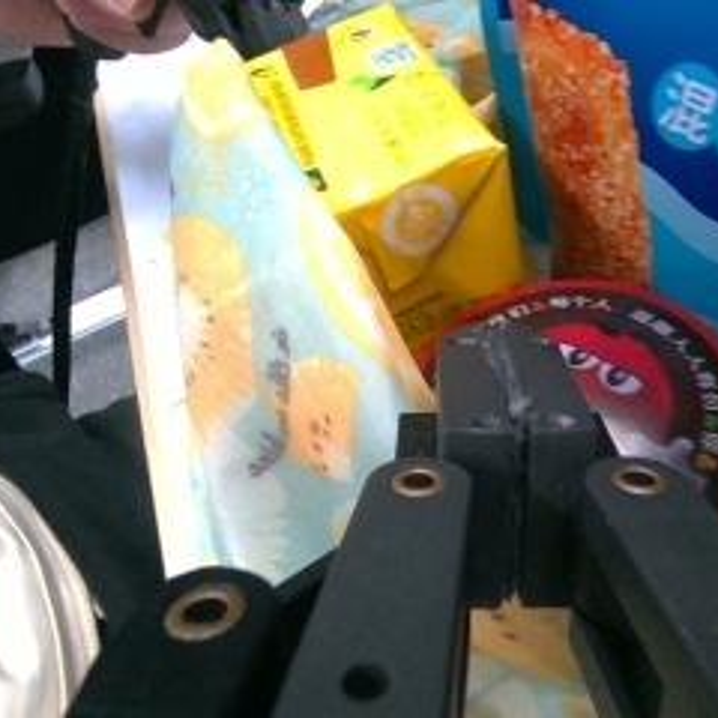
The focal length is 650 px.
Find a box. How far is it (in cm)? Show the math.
Location: (405, 160)
Endpoints: (330, 208), (477, 121)
Span in pixels = √((477 − 330)² + (208 − 121)²) = 171 px
Actual span ≈ 3.1 cm
Depth = focal length × actual span ÷ span in pixels = 650 × 3.1 ÷ 171 = 11.8 cm
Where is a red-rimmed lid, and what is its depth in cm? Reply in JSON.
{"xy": [659, 375], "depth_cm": 11.7}
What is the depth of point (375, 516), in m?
0.065
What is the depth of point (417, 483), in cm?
7.2
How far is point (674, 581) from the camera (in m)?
0.057
